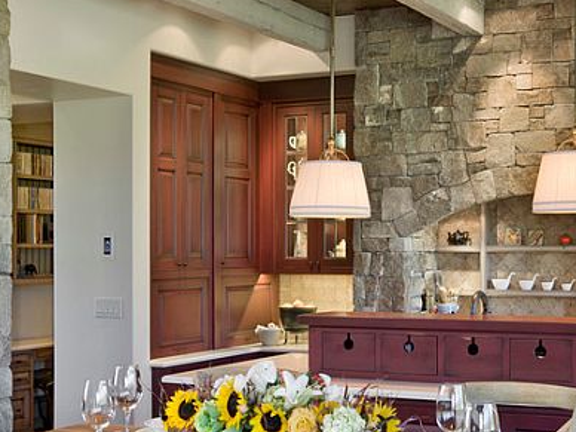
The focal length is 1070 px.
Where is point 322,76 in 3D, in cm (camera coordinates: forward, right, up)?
(746, 25, 96)

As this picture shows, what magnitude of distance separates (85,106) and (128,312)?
1242 millimetres

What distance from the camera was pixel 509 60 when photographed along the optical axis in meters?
6.60

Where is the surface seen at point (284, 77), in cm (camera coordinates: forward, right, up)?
(758, -2, 96)

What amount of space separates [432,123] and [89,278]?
7.64ft

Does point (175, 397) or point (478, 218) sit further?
point (478, 218)

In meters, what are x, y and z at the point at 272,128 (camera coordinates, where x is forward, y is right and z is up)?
(7.71, -0.10, 0.62)

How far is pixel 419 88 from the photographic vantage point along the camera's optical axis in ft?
22.6

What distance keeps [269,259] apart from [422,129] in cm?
155

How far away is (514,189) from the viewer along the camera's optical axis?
6570mm

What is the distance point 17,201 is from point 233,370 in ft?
16.1

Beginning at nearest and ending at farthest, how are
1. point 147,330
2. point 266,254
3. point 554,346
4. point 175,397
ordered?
point 175,397
point 554,346
point 147,330
point 266,254

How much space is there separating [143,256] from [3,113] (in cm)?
141

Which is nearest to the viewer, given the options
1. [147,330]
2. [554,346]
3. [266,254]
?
[554,346]

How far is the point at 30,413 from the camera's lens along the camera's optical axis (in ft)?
25.5

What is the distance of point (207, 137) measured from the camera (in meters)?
7.19

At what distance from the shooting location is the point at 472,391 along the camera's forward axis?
3.31 metres

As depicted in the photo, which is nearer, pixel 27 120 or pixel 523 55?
pixel 523 55

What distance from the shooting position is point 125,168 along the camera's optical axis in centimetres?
641

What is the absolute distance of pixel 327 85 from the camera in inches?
295

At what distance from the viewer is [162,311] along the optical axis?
6.67m

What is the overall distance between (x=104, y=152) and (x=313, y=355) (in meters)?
2.40
